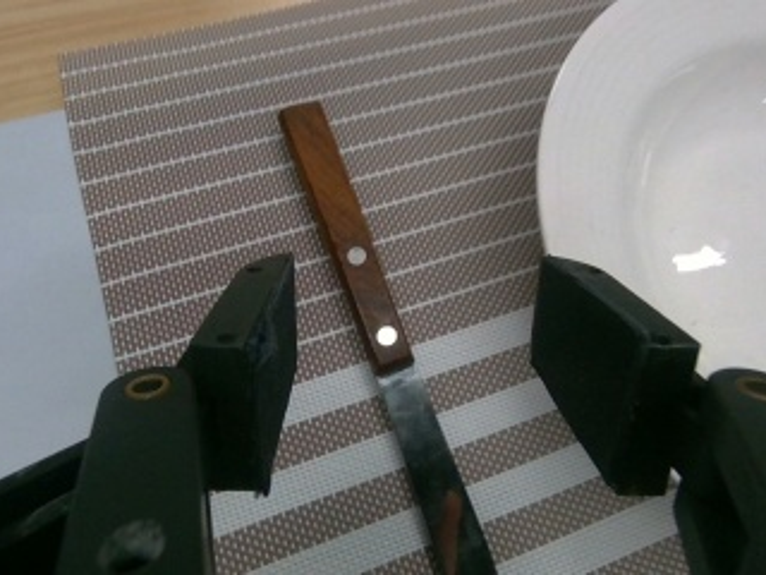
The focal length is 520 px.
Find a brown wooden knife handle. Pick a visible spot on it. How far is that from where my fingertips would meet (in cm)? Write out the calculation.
Where the fingertips would meet: at (410, 297), depth ≈ 11.2 cm
Brown wooden knife handle: at (312, 144), depth ≈ 17.9 cm
Ahead = object depth − fingertip depth = 17.9 − 11.2 = 6.7 cm
Right of the fingertips ≈ -2.8 cm
Down from the fingertips ≈ -5.1 cm
Distance = √(ahead² + right² + down²) = √(6.7² + (-2.8)² + (-5.1)²) = 8.9 cm
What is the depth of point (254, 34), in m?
0.208
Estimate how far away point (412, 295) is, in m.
0.175
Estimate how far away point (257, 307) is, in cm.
8.3
